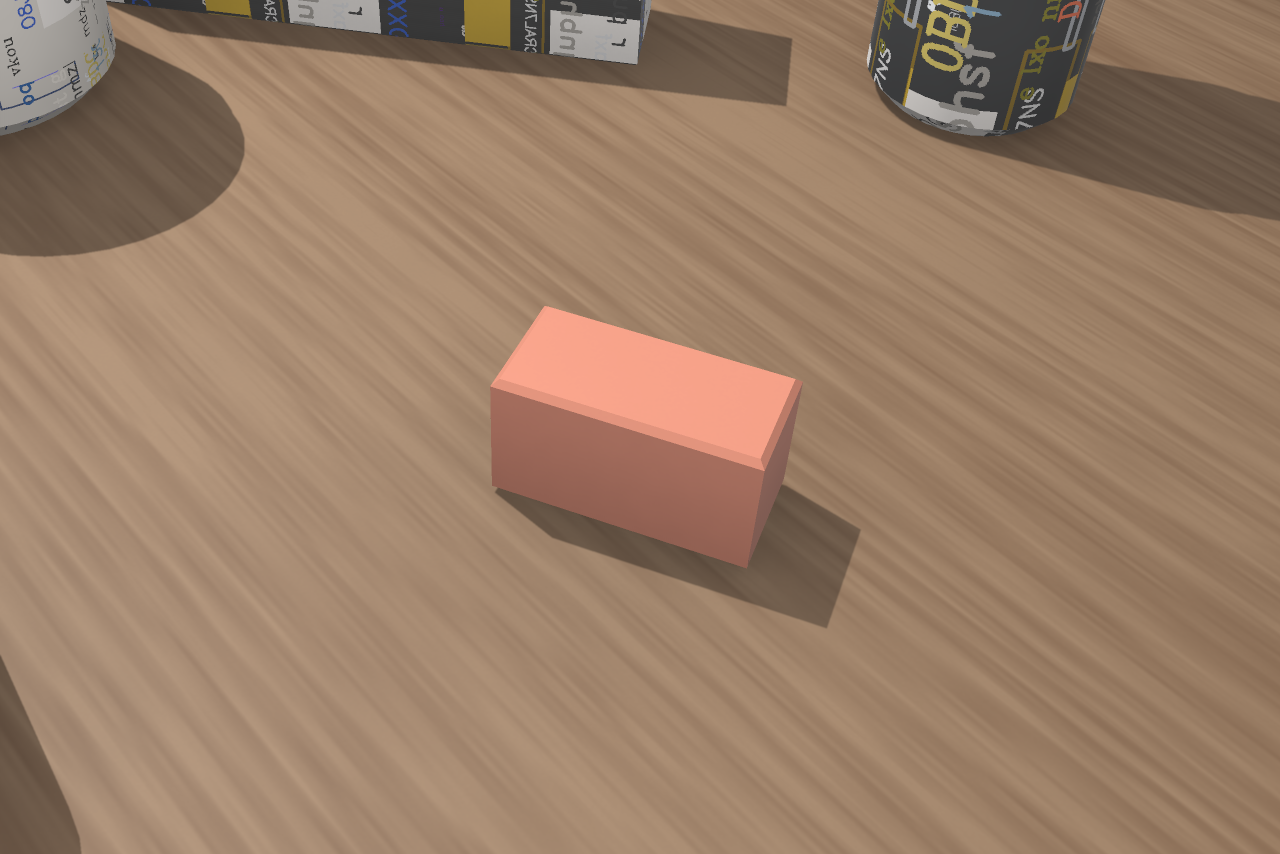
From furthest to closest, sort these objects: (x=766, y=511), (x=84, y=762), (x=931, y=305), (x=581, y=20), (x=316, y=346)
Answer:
(x=581, y=20)
(x=931, y=305)
(x=316, y=346)
(x=766, y=511)
(x=84, y=762)

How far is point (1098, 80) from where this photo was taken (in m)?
0.427

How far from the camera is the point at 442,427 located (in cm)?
30.4

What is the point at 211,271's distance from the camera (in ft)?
1.103

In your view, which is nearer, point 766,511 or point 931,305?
point 766,511

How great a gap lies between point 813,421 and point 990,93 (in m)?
0.129

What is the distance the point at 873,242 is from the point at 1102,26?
151 millimetres

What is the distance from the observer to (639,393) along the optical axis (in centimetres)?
27.0

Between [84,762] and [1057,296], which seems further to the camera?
[1057,296]

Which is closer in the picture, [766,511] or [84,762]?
[84,762]

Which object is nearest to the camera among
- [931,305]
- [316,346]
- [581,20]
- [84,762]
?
[84,762]

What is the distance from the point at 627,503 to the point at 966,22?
17.9 cm

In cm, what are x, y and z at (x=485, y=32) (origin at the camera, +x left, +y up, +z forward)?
(4.6, 11.7, 41.4)

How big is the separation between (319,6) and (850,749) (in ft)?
0.916

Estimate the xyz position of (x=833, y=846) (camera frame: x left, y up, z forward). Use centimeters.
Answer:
(-3.3, -7.2, 23.8)

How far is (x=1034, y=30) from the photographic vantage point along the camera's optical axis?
371mm

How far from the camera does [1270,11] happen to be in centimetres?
46.7

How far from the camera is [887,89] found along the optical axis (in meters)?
0.401

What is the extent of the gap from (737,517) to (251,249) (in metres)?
0.149

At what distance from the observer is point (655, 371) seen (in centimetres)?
27.5

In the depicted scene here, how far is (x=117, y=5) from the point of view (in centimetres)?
42.2

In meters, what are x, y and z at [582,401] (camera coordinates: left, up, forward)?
(0.011, 0.005, 0.267)

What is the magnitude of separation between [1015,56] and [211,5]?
236 mm
